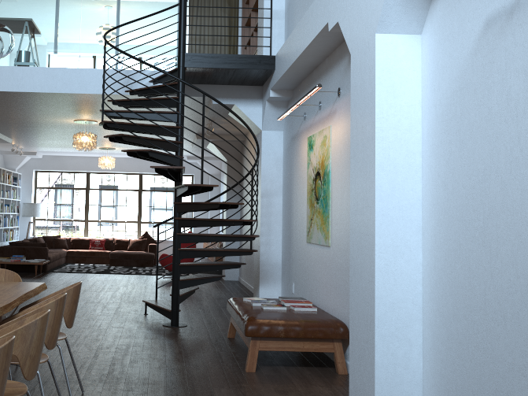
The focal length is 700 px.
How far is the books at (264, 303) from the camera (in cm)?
701.4
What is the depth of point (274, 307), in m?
6.734
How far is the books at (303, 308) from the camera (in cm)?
672.7
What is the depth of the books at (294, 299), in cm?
737.5
